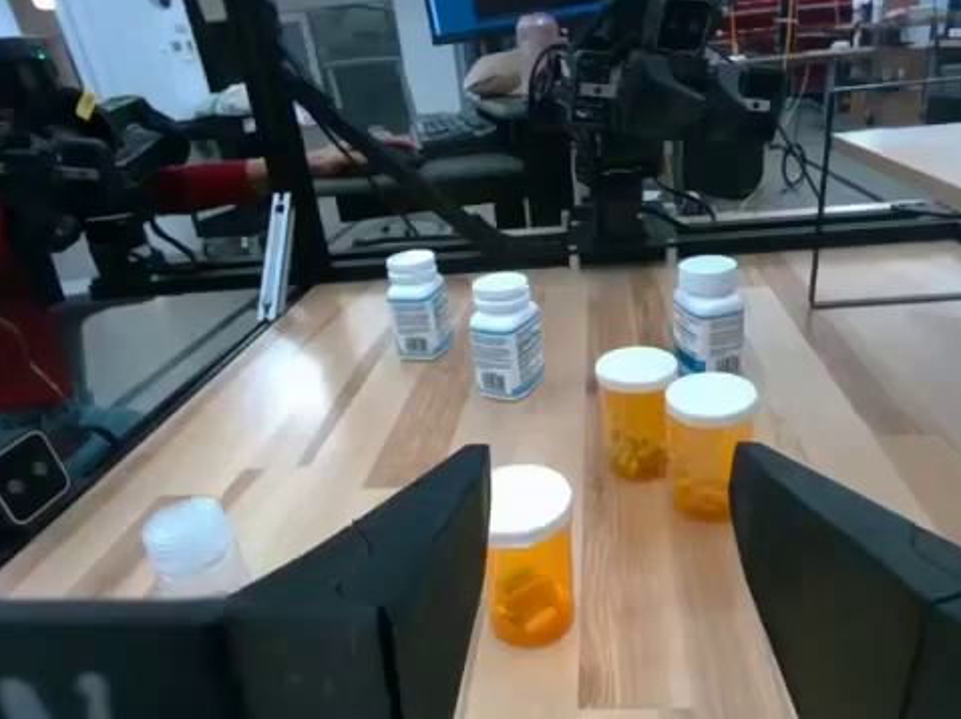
> In which direction and by how much should the end effector translate sideways to align with the white bottle at (507, 314), in cm? A rough figure will do. Leave out the unit. Use signs: + is right.
-4
> What distance lies between the white cap at (529, 487) and the tips of the gripper, in cm? A rough figure will do. Leave out the unit.
17
> Ignoring left-right and up-down, how far ahead of the fingers along the gripper's pointing direction is the white bottle at (507, 314), in cm? A rough figure will do. Leave out the unit.
34
